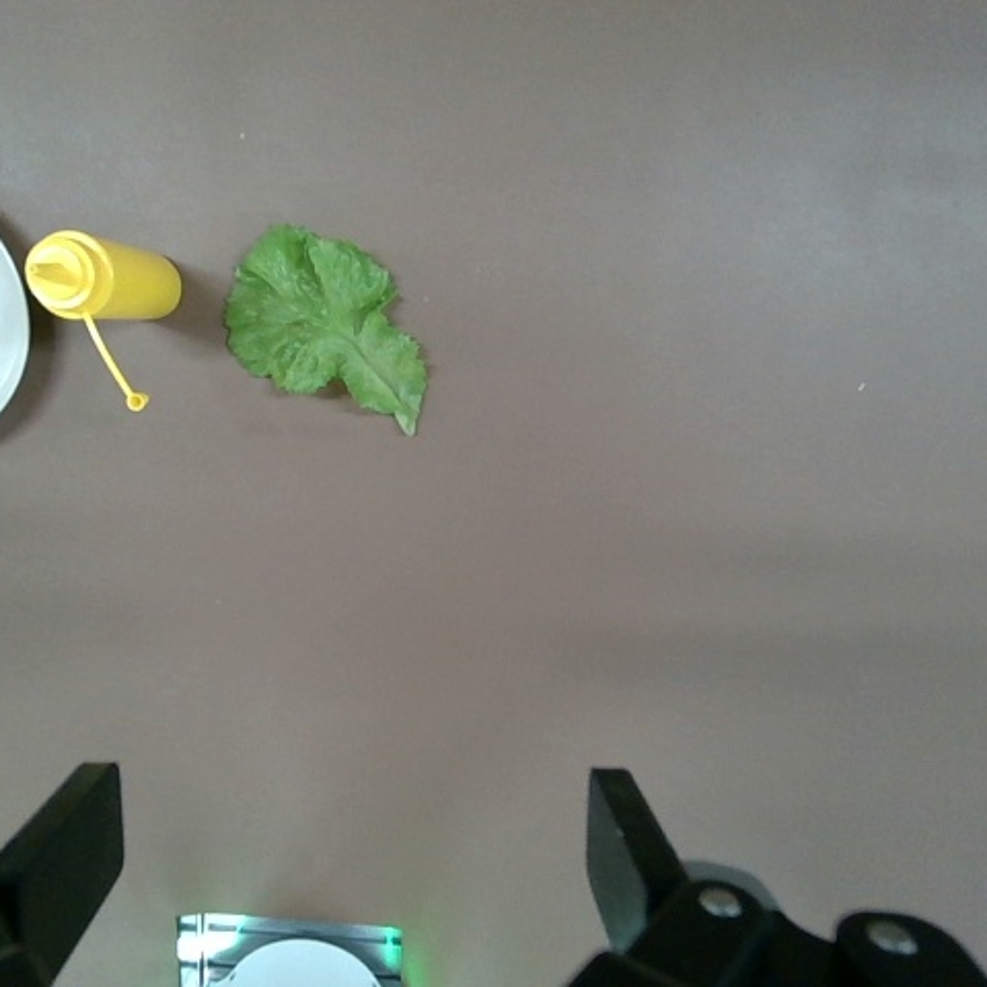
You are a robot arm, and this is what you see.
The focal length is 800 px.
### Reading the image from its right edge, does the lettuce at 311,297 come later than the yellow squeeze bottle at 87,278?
no

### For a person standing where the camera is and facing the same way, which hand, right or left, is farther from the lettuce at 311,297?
right

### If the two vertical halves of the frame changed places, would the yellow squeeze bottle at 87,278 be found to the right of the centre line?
yes

